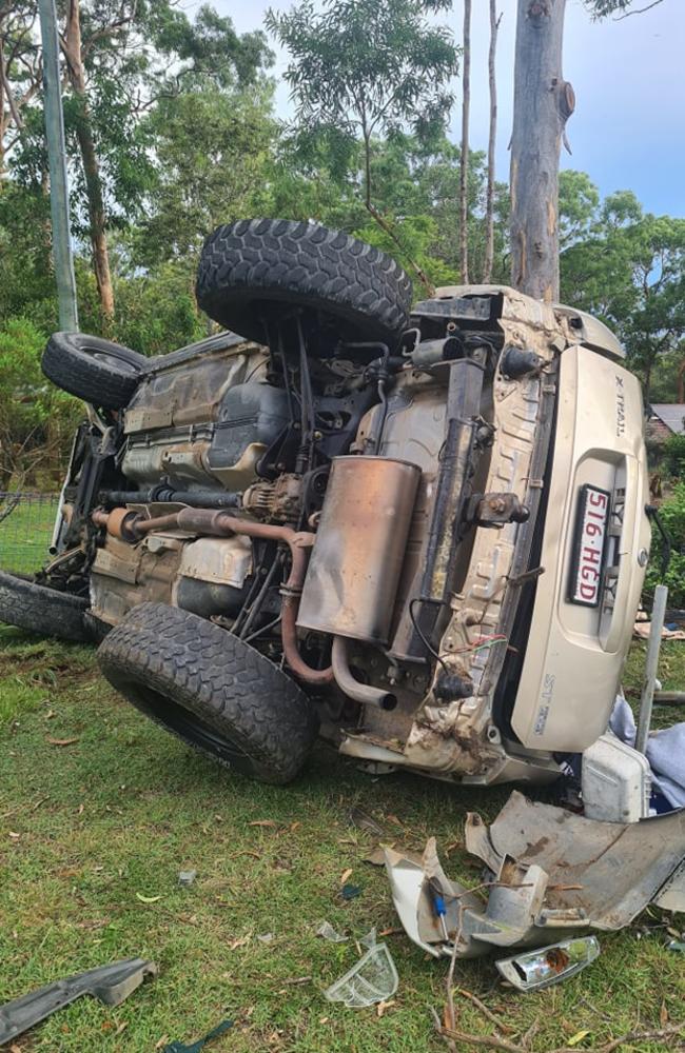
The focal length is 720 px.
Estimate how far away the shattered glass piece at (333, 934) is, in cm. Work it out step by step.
Endpoints: (320, 924), (345, 942)
Real size ≈ 8.8 cm
Apparent size = √((345 − 320)² + (942 − 924)²) = 31 px
Depth = focal length × real size ÷ apparent size = 720 × 8.8 ÷ 31 = 204.4 cm
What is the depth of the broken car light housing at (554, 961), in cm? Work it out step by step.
Endpoints: (503, 980), (600, 950)
Real size ≈ 26.5 cm
Apparent size = √((600 − 503)² + (980 − 950)²) = 102 px
Depth = focal length × real size ÷ apparent size = 720 × 26.5 ÷ 102 = 187.1 cm
